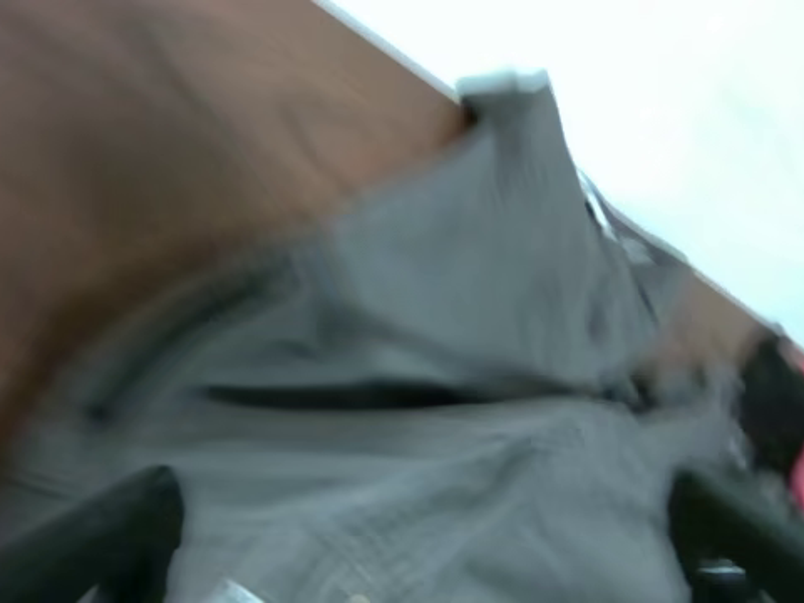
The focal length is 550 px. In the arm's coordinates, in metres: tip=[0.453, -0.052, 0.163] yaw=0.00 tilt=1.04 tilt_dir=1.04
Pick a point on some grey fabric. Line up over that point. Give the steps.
Grey fabric: at (463, 290)
Where the gripper would land: (145, 505)
Error right in the image ≈ 0.174 m
Error up in the image ≈ 0.140 m
Image right, in the arm's axes = (cos(yaw), sin(yaw)) = (cos(0.00), sin(0.00)) = (1.000, 0.000)
Image up, in the arm's axes = (-sin(yaw), cos(yaw)) = (0.000, 1.000)
Move = error right * image right + error up * image up = 0.174 * (1.000, 0.000) + 0.140 * (0.000, 1.000) = (0.174, 0.140) m
New position = tip + move = (0.453, -0.052) + (0.174, 0.140) = (0.627, 0.088) m
Distance to move = sqrt(0.174^2 + 0.140^2) = 0.223 m
Lined up already (within 0.02 m)? 0.223 >= 0.02, so no
